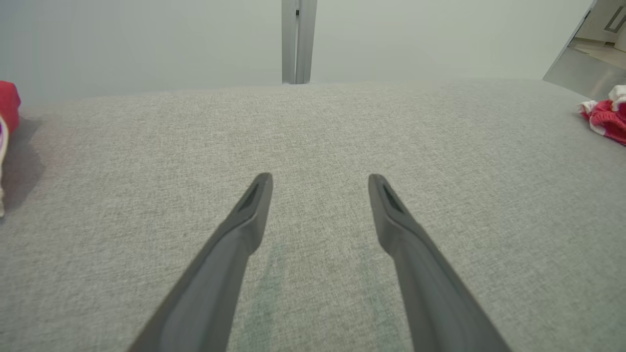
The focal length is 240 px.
Work out how far the plain pale wall at (146, 44) is from the camera's viewpoint. (Unit: centimetres)

The depth is 47.3 centimetres.

